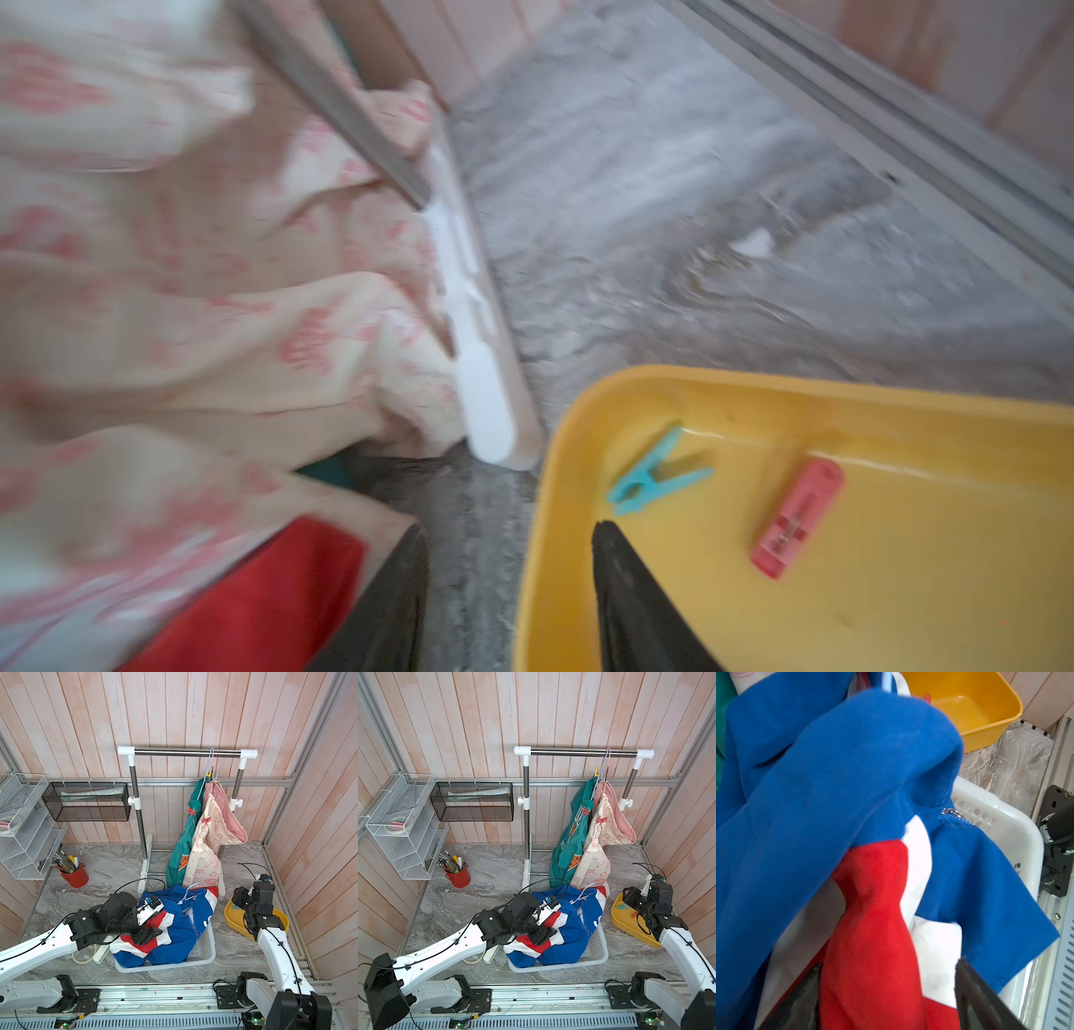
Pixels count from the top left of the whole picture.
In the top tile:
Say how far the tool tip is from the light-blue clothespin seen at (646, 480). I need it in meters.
roughly 0.143 meters
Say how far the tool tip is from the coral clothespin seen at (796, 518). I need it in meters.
roughly 0.162 meters
